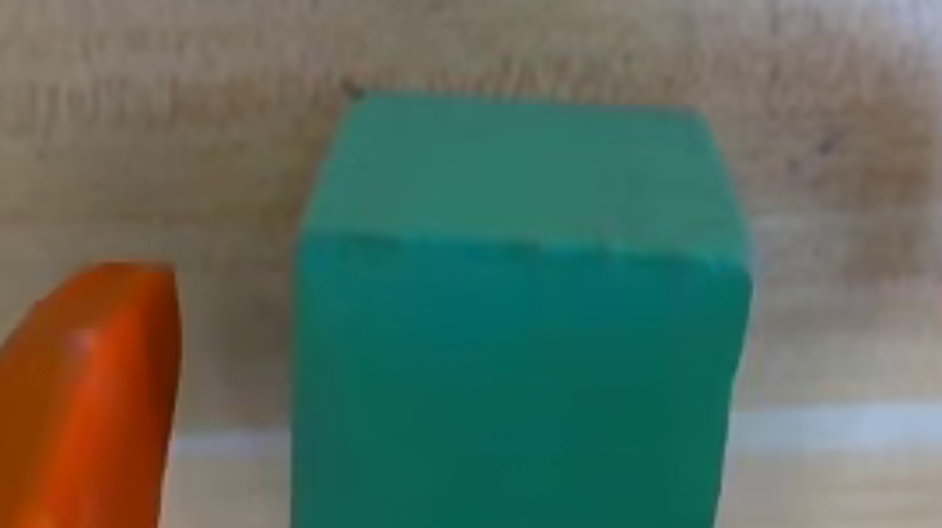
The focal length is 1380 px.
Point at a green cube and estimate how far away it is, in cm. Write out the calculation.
Position in the image: (520, 267)
Opposite edges: (300, 344), (734, 368)
Apparent span = √((734 - 300)² + (368 - 344)²) = 435 px
Actual span ≈ 3.9 cm
Depth = focal length × actual span / apparent span = 1380 × 3.9 / 435 = 12.4 cm
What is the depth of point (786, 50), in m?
0.153
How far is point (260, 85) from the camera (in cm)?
15.7
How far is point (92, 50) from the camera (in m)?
0.156
